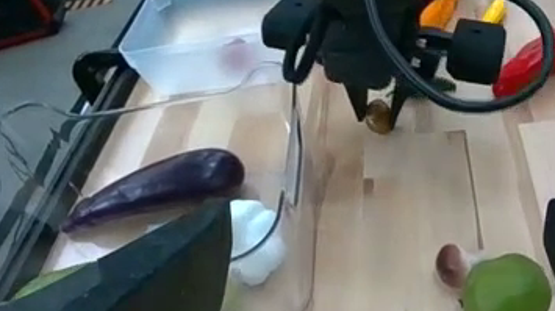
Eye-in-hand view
**Question:** Stitching this image onto the right end of a panorama, would the green round fruit @ column 505, row 289 sit nearer the stitch line than the far edge?
**Answer:** No

**Question:** To decrease the gap between the green round fruit @ column 505, row 289 and the purple eggplant @ column 200, row 174 by moving only the green round fruit @ column 505, row 289, do I sweep it left or right in the image?
**Answer:** Left

